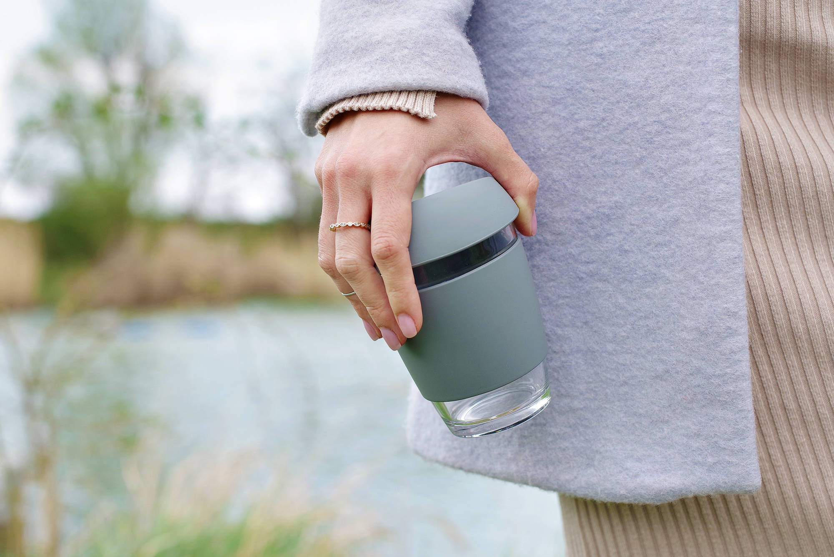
Input: how wide the reusable coffee cup near (476, 313) is?
(1) 7.7 cm (2) 14.6 cm
Output: (1)
Input: Compared to 4 cm, is the grey silicone sleeve near (477, 330) wider?
(1) No (2) Yes
Output: (2)
Input: how long the reusable coffee cup near (476, 313) is?
(1) 3.7 cm (2) 7.0 cm (3) 2.0 cm (4) 13.2 cm
Output: (4)
